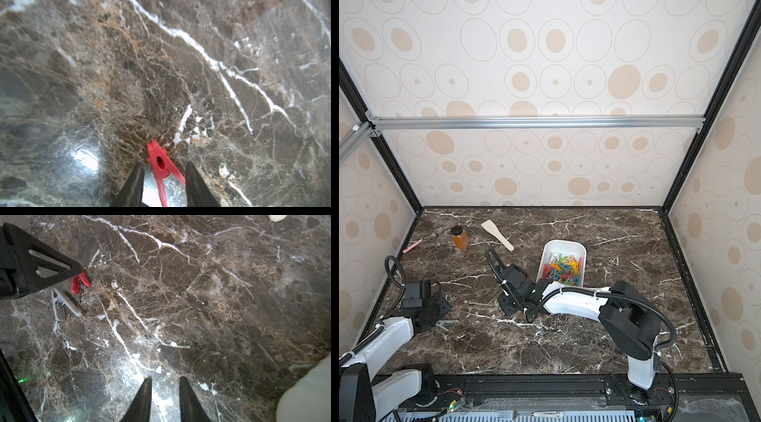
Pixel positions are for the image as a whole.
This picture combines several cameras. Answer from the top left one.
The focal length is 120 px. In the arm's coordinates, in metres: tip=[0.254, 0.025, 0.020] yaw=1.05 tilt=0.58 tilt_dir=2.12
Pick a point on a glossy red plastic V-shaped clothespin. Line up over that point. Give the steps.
Glossy red plastic V-shaped clothespin: pixel (160, 164)
Spot straight below the gripper: (162, 165)
Error right in the picture: about 0.000 m
Error up in the picture: about 0.000 m
Picture right, in the arm's axes = (cos(yaw), sin(yaw)) = (cos(1.05), sin(1.05)) = (0.498, 0.867)
Picture up, in the arm's axes = (-sin(yaw), cos(yaw)) = (-0.867, 0.498)
Move = error right * picture right + error up * picture up = 0.000 * (0.498, 0.867) + 0.000 * (-0.867, 0.498) = (0.000, 0.000) m
Target = tip + move = (0.254, 0.025) + (0.000, 0.000) = (0.254, 0.025) m
Length of the move = sqrt(0.000^2 + 0.000^2) = 0.000 m
Lined up before moving (within 0.02 m)? 0.000 < 0.02, so yes
